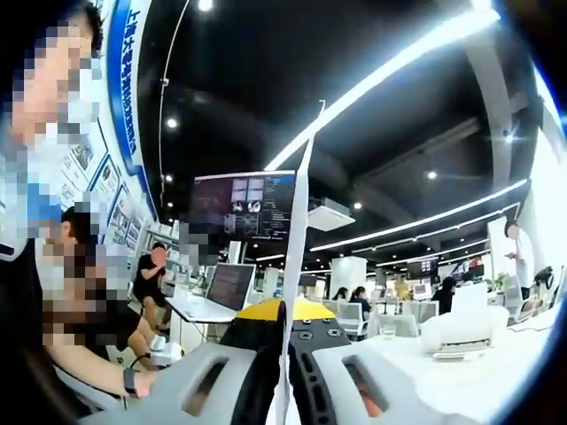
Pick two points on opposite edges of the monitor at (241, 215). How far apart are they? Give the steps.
Physical size ~ 33.7 cm
Endpoints: (240, 240), (243, 174)
Size in pixels = sqrt((243 - 240)**2 + (240 - 174)**2) = 66 px
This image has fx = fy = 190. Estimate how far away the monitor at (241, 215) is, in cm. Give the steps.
Distance = focal length * physical size / size in pixels = 190 * 33.7 / 66 = 97.0 cm
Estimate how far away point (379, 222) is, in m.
4.005
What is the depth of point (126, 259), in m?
2.543
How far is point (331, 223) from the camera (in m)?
3.676
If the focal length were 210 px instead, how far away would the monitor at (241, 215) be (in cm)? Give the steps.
Distance = focal length * physical size / size in pixels = 210 * 33.7 / 66 = 107.2 cm
